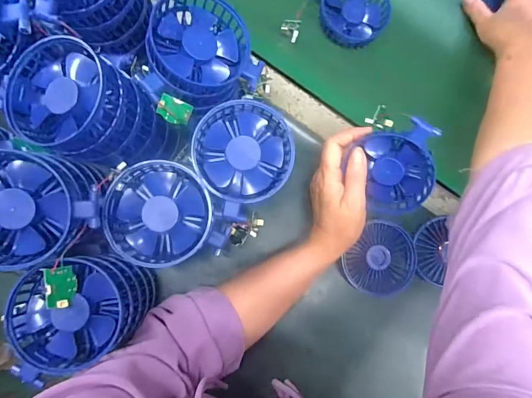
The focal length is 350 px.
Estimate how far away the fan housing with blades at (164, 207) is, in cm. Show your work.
Edge pixels: (101, 215), (213, 215)
Actual span ≈ 10.1 cm
Apparent span = 213 - 101 = 112 px
Distance from the camera = focal length × actual span / apparent span = 350 × 10.1 / 112 = 31.6 cm
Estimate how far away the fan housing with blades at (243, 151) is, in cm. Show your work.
Edge pixels: (242, 99), (243, 204)
Actual span ≈ 9.8 cm
Apparent span = √((243 - 242)² + (204 - 99)²) = 105 px
Distance from the camera = focal length × actual span / apparent span = 350 × 9.8 / 105 = 32.7 cm
